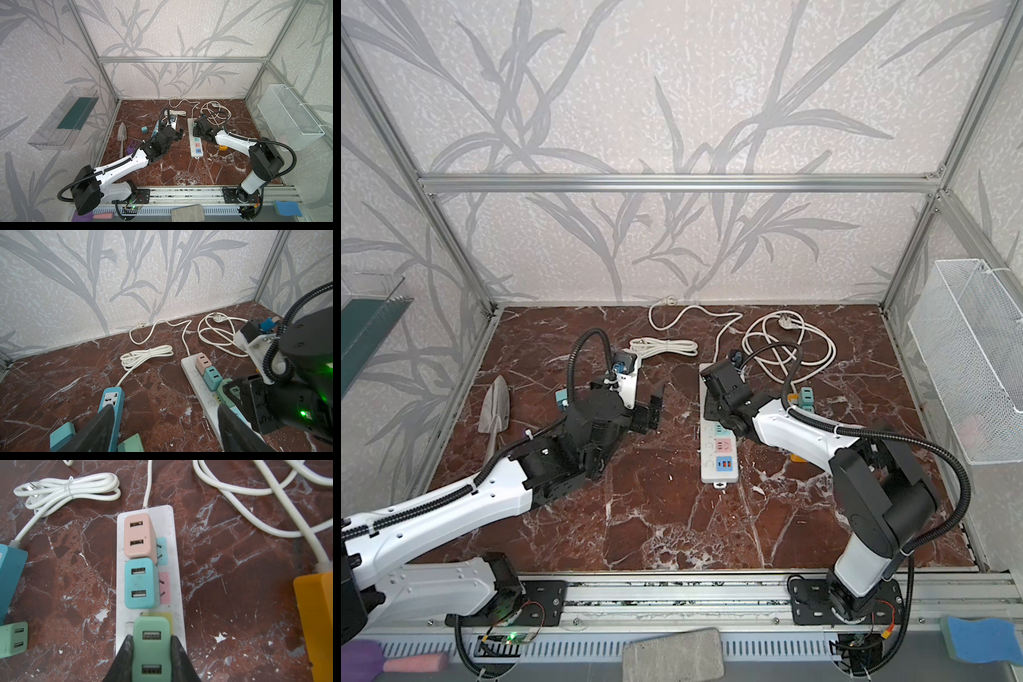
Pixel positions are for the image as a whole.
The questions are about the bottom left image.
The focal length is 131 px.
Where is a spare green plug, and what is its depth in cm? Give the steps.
Location: (6, 641)
Edges: (0, 626), (8, 657)
Size in pixels = √((8 - 0)² + (657 - 626)²) = 32 px
Real size ≈ 4.2 cm
Distance = focal length × real size / size in pixels = 131 × 4.2 / 32 = 17.2 cm
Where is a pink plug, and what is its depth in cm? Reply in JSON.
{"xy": [140, 538], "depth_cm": 11.9}
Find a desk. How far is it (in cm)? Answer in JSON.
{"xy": [229, 571], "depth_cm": 16.9}
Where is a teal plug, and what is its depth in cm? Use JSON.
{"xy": [140, 583], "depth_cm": 11.0}
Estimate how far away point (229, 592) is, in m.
0.164
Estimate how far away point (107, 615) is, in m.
0.188
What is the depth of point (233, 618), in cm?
15.8
